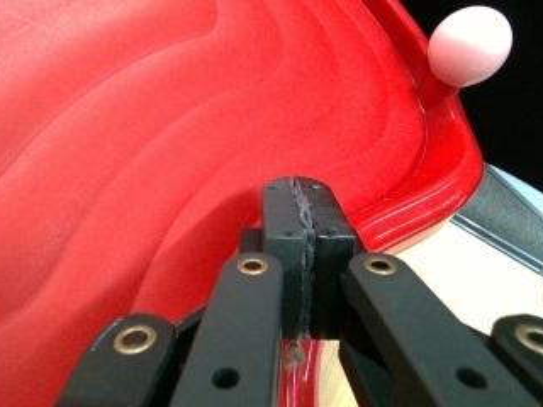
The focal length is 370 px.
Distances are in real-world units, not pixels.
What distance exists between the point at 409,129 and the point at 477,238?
0.462 metres

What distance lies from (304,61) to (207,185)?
2.63 inches

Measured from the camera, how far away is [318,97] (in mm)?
140

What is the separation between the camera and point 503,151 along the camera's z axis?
2.503ft

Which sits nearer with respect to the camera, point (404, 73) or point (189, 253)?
point (189, 253)

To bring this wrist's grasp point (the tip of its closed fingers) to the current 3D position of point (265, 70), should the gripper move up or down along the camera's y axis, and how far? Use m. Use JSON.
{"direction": "up", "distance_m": 0.054}

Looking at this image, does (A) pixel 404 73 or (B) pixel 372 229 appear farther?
(A) pixel 404 73

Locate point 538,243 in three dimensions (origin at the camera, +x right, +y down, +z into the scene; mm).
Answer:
(886, 132, 1251)

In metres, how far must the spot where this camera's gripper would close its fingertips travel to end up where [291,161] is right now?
0.025

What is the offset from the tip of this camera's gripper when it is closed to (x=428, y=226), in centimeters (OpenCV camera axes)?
(5.1, 0.1, 2.0)

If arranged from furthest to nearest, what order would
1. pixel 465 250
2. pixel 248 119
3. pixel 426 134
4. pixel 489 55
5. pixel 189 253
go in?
pixel 465 250 > pixel 426 134 > pixel 489 55 > pixel 248 119 > pixel 189 253

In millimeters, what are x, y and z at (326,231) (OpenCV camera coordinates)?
(12, 6, 81)

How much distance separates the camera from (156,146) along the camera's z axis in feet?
0.333

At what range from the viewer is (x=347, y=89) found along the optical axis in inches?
5.90

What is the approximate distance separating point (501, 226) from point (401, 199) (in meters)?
1.375

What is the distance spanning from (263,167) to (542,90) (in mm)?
697

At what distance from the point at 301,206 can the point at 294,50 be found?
7.4cm

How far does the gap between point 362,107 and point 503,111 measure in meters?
0.675

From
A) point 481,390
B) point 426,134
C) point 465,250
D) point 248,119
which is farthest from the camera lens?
point 465,250

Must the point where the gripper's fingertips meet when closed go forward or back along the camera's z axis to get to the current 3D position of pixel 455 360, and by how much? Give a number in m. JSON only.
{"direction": "back", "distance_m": 0.064}

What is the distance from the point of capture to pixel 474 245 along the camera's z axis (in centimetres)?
54.0

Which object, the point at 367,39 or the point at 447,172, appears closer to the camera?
the point at 447,172

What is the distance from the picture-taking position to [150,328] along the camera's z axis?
0.058m

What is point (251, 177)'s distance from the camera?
108 millimetres

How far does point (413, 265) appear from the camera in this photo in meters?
0.501

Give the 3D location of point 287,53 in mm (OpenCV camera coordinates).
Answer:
(6, -56, 137)

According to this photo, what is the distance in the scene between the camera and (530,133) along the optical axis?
695mm
